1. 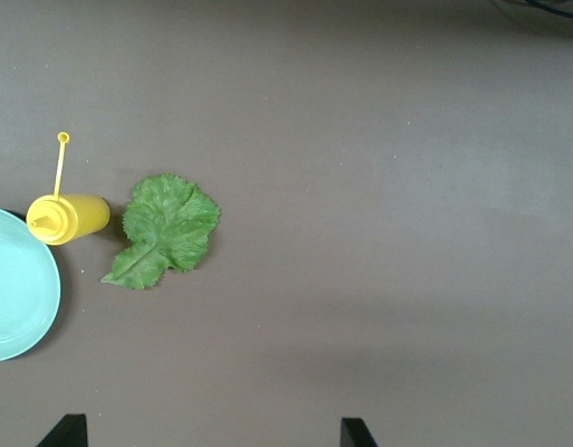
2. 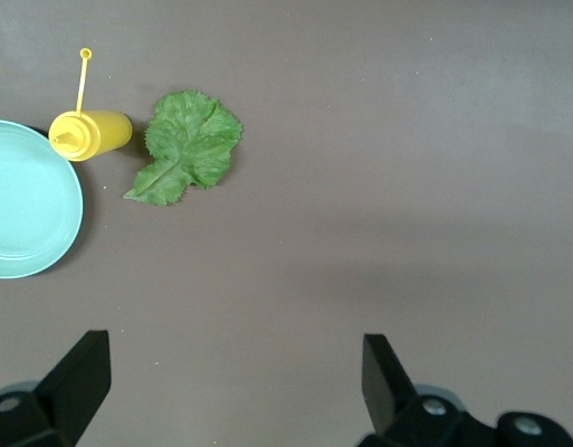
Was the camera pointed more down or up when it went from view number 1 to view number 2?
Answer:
down
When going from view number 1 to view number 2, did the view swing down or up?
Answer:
down
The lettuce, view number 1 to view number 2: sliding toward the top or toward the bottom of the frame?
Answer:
toward the top
